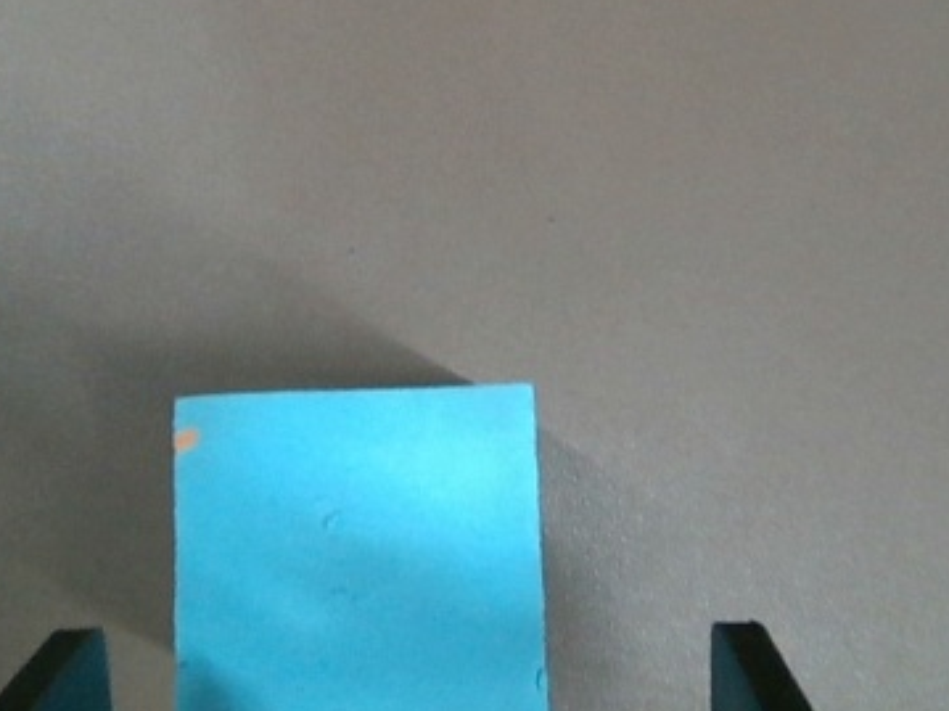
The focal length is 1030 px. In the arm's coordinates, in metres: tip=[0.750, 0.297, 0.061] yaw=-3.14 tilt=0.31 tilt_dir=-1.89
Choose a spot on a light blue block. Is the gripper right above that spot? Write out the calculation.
Light blue block: at (358, 532)
Going straight down, the gripper lands at: (409, 630)
Offset right in the picture ≈ -0.009 m
Offset up in the picture ≈ 0.016 m
Picture right, in the arm's axes = (cos(yaw), sin(yaw)) = (cos(-3.14), sin(-3.14)) = (-1.000, -0.002)
Picture up, in the arm's axes = (-sin(yaw), cos(yaw)) = (0.002, -1.000)
Move = offset right × picture right + offset up × picture up = -0.009 × (-1.000, -0.002) + 0.016 × (0.002, -1.000) = (0.009, -0.016) m
New position = tip + move = (0.750, 0.297) + (0.009, -0.016) = (0.759, 0.281) m
Distance to move = √(0.009² + (-0.016)²) = 0.018 m
Lined up (within 0.02 m)? 0.018 < 0.02, so yes
